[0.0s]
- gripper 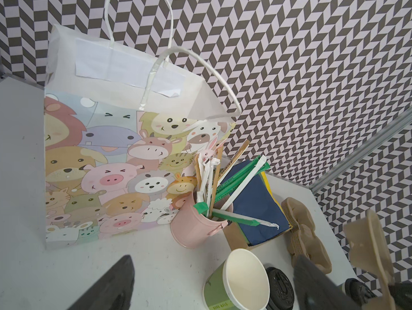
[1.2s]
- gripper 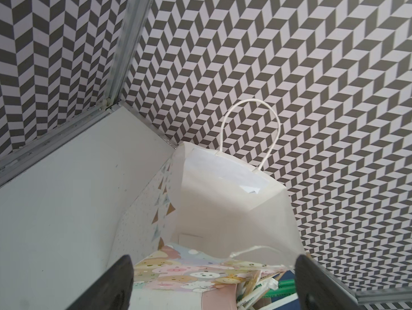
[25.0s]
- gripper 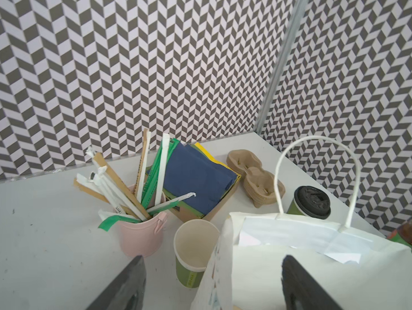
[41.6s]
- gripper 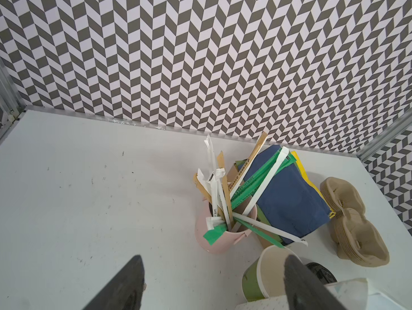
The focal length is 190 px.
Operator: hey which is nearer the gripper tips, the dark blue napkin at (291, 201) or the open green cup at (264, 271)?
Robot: My pick is the open green cup.
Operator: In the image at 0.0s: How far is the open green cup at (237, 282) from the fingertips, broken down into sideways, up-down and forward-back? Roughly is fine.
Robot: It's 57mm to the right, 262mm down and 146mm forward.
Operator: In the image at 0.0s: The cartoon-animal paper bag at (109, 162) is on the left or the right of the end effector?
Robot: Confirmed: left.
